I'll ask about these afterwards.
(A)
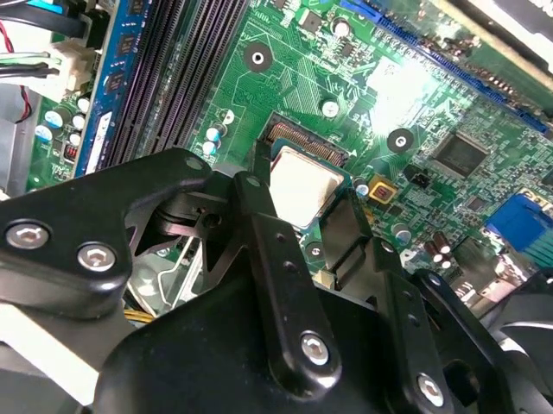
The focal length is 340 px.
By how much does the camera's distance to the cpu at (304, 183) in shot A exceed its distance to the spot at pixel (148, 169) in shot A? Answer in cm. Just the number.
5.4

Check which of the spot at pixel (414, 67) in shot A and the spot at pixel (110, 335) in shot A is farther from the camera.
spot at pixel (414, 67) in shot A

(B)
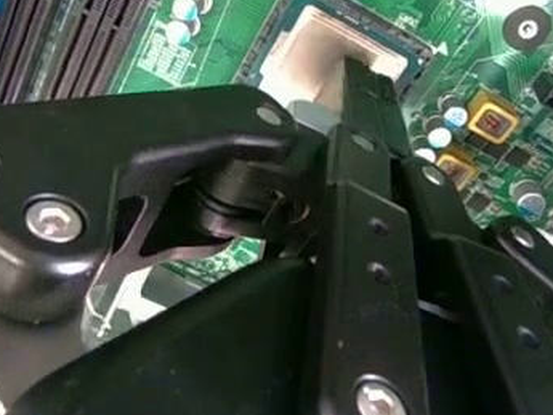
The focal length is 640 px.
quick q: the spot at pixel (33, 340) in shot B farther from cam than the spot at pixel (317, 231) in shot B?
no

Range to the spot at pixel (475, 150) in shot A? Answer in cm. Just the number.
16.0

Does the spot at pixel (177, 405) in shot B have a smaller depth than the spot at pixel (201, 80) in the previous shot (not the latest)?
yes

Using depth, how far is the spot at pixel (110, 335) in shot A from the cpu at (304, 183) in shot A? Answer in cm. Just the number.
10.1

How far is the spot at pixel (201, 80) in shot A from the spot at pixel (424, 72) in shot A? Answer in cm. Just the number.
9.7

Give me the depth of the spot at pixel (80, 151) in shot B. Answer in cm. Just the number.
8.5

